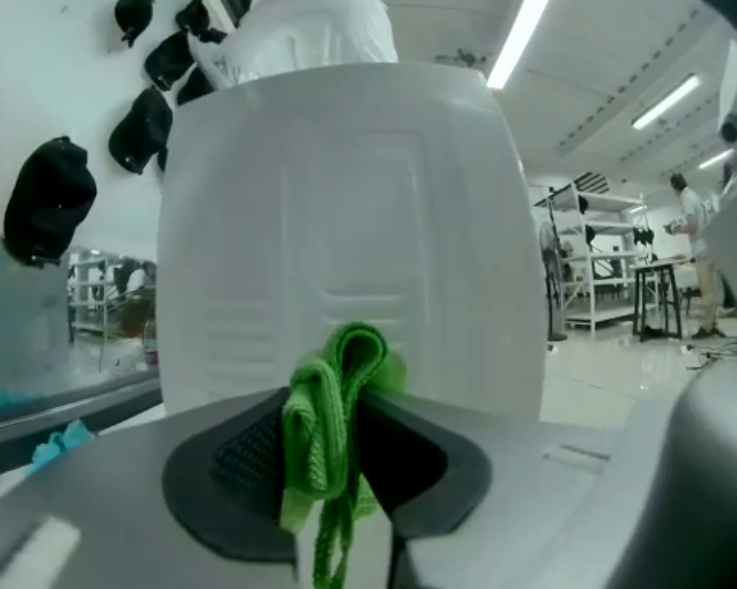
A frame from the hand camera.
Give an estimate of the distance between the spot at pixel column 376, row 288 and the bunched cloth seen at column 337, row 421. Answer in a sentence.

My estimate is 7.3 centimeters.

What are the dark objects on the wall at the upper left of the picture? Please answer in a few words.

Black caps

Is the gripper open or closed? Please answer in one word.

Closed

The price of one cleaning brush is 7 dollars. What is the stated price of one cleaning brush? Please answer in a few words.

7 dollars

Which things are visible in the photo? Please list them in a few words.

Cloths, black caps, white shelves, lights, person

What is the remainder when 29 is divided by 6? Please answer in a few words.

The remainder is 5

